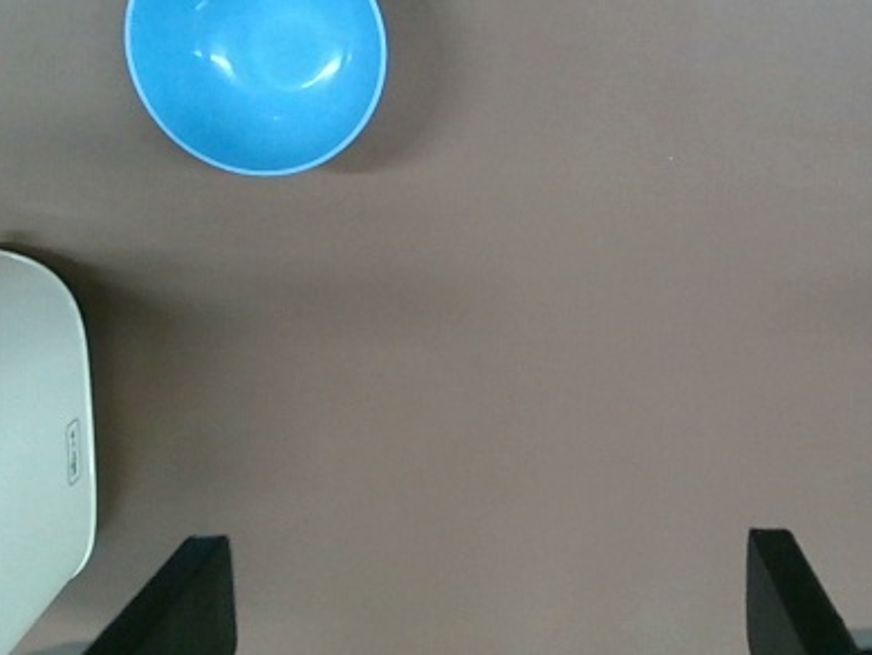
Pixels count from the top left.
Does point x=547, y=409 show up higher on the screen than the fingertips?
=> Yes.
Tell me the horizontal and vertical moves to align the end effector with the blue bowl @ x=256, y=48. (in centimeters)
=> Roughly 15.8 centimeters left and 13.1 centimeters up.
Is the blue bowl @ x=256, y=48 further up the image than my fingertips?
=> Yes.
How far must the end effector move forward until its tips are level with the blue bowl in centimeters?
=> 34.4 centimeters more.
